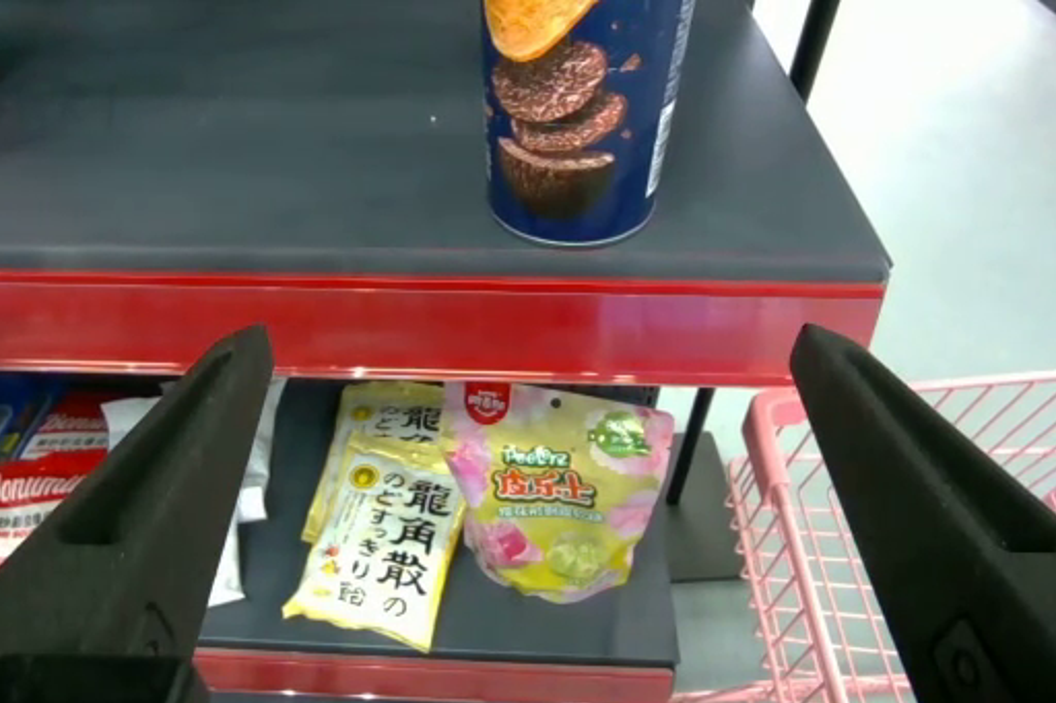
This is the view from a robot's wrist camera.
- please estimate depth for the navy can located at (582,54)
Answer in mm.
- 206 mm
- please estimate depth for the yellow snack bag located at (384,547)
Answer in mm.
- 626 mm
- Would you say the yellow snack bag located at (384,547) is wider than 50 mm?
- yes
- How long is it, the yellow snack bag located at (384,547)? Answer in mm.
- 178 mm
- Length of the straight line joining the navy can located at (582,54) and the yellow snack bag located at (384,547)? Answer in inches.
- 20.1 in
